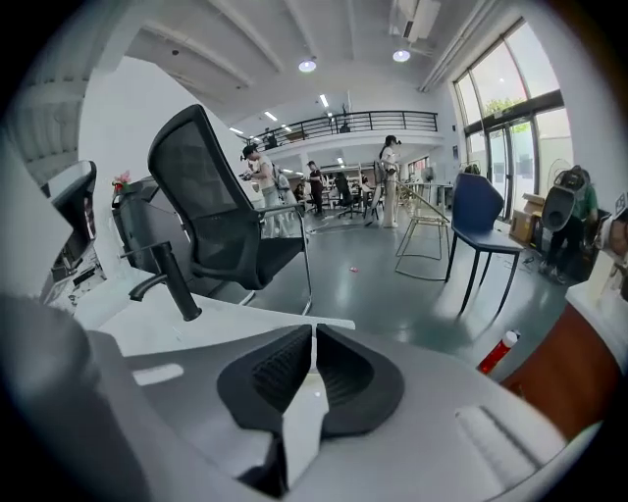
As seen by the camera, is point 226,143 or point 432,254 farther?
point 226,143

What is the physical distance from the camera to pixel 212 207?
457mm

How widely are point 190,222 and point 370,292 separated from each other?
1148 mm

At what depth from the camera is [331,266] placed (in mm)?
1387

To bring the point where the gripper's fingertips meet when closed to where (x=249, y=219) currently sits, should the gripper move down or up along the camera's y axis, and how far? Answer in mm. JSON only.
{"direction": "up", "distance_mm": 151}

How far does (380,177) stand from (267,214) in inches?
91.85

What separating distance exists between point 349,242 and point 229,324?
1.795 meters

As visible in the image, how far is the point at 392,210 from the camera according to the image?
2.273 meters

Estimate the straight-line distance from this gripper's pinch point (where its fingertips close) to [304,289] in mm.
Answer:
1025

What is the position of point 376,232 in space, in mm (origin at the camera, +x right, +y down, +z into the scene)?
(942, -268, 2203)

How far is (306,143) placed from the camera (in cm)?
475.3

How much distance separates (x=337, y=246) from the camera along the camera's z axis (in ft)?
6.027

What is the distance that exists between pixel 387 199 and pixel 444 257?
4.532 feet

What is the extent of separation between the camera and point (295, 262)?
60.45 inches

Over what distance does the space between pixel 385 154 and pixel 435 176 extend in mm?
3894

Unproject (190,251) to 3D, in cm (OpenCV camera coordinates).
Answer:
(-62.4, 0.7, 60.7)

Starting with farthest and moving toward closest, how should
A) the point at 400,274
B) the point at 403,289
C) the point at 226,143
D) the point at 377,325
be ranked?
the point at 226,143, the point at 400,274, the point at 403,289, the point at 377,325

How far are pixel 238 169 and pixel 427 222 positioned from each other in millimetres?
3627

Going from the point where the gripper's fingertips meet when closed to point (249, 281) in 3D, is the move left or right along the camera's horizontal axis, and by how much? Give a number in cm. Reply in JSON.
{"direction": "left", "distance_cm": 22.2}

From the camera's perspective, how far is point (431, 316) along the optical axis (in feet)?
2.284

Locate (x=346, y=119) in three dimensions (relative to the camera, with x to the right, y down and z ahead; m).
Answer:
(1.085, -4.616, 4.129)

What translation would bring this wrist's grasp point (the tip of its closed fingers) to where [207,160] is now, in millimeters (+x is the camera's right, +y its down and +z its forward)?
(-300, -307, 217)

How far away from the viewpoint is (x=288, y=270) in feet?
4.574

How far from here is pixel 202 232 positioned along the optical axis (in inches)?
22.35

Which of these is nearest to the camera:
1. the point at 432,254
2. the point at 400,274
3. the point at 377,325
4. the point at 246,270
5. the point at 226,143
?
the point at 246,270

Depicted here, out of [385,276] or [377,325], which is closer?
[377,325]
